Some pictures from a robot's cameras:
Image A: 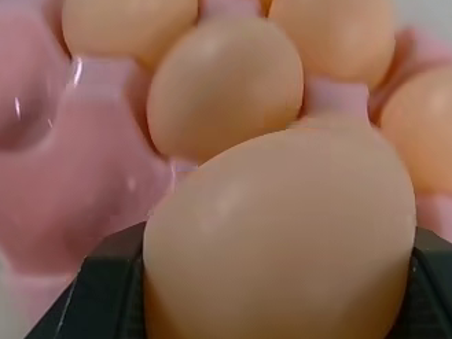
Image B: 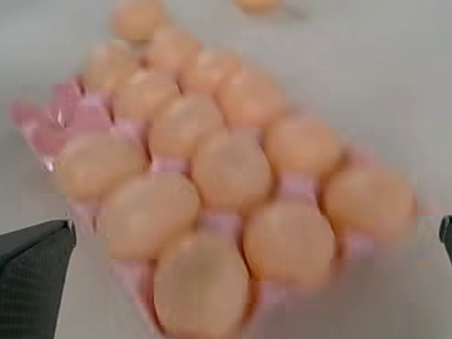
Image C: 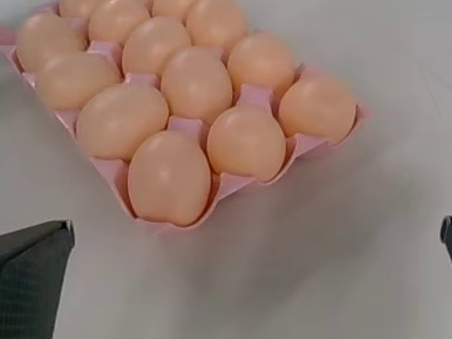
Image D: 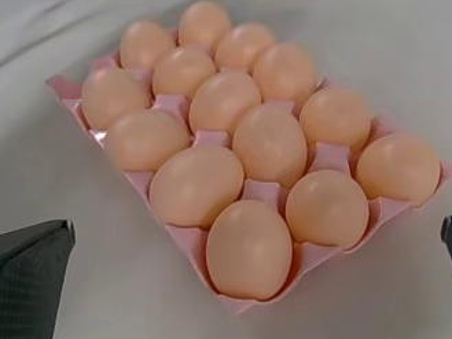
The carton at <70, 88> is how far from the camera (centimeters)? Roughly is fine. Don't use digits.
Thirty-seven centimetres.
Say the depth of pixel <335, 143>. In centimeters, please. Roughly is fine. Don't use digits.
Twenty-nine centimetres.
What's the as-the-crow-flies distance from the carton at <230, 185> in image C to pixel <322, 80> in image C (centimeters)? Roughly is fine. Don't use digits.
Eight centimetres.
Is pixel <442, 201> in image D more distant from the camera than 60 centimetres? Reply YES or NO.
NO.
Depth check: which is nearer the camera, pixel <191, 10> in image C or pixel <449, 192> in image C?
Pixel <449, 192> in image C.
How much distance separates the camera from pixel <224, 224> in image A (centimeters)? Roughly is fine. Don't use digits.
Seven centimetres.
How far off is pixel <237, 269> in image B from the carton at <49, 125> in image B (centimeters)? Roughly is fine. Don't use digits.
Sixteen centimetres.
